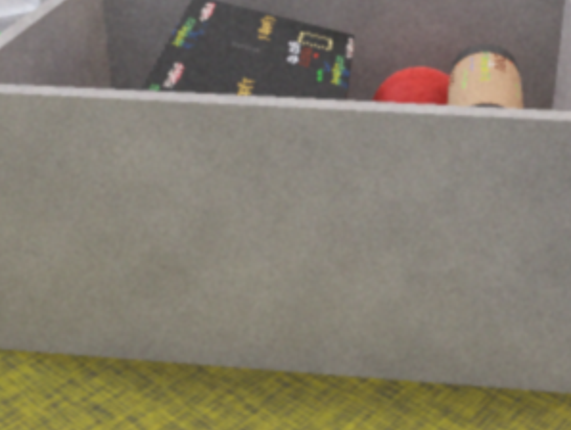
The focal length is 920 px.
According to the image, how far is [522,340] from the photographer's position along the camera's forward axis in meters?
0.52

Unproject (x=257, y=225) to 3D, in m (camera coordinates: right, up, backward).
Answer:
(-0.015, -0.006, -0.511)

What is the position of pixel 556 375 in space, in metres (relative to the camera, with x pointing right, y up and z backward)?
(0.155, -0.092, -0.528)

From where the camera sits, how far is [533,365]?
528 mm

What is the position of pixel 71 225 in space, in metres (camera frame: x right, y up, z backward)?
(-0.121, -0.006, -0.530)

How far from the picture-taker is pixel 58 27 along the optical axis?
25.33 inches

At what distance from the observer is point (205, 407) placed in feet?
1.74

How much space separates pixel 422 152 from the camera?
47.4 cm

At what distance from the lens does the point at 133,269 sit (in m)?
0.54

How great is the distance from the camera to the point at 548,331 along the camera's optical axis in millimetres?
515

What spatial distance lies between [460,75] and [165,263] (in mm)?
225

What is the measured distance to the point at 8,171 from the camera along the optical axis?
0.52 m

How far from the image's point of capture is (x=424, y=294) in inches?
20.31

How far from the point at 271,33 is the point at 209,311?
211 millimetres
